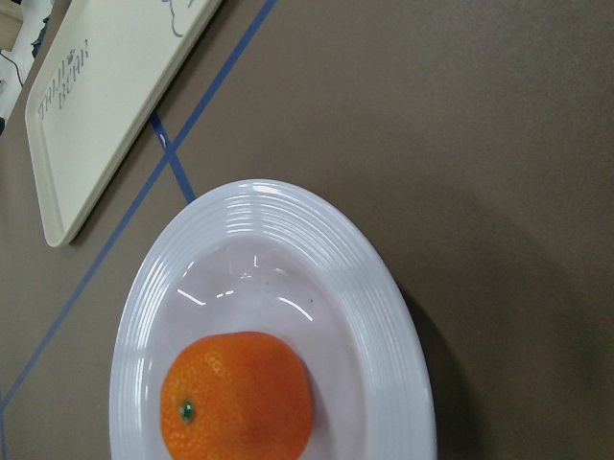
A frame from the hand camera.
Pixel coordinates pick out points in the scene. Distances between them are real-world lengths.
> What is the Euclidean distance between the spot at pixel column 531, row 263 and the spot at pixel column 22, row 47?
129.4 cm
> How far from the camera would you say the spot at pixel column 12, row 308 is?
53.4 cm
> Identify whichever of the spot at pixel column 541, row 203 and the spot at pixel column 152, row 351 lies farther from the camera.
the spot at pixel column 152, row 351
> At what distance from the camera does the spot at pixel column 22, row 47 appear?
108.7 cm
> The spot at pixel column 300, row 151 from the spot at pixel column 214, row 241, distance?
7.2 cm
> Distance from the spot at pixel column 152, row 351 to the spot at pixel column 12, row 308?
36.8 cm
